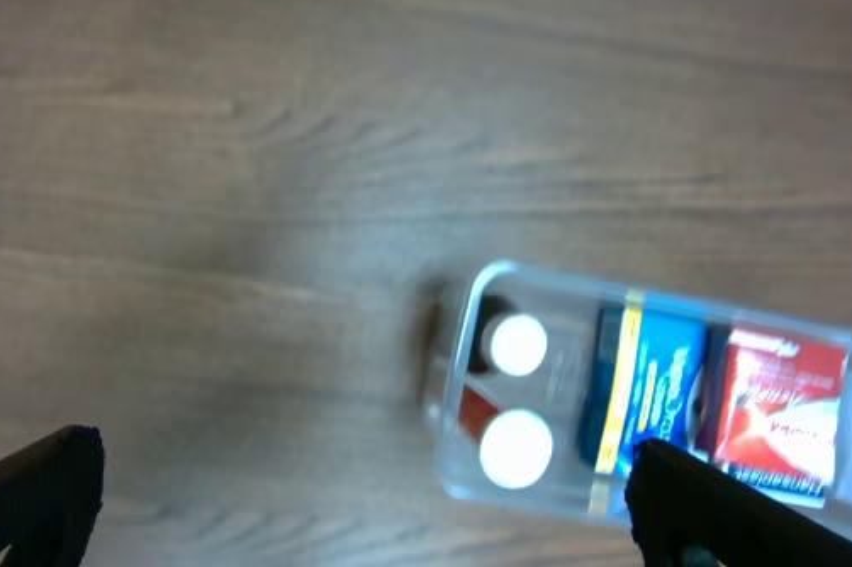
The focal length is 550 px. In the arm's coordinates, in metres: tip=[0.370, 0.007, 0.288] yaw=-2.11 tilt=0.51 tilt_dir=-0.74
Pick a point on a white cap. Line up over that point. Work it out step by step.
White cap: at (518, 440)
Going straight down, the gripper lands at: (316, 326)
Offset right in the picture ≈ 0.091 m
Offset up in the picture ≈ -0.043 m
Picture right, in the arm's axes = (cos(yaw), sin(yaw)) = (cos(-2.11), sin(-2.11)) = (-0.513, -0.858)
Picture up, in the arm's axes = (-sin(yaw), cos(yaw)) = (0.858, -0.513)
Move = offset right × picture right + offset up × picture up = 0.091 × (-0.513, -0.858) + (-0.043) × (0.858, -0.513) = (-0.084, -0.056) m
New position = tip + move = (0.370, 0.007) + (-0.084, -0.056) = (0.286, -0.049) m
Length of the move = √((-0.084)² + (-0.056)²) = 0.101 m
Already lined up (within 0.02 m)? 0.101 ≥ 0.02, so no
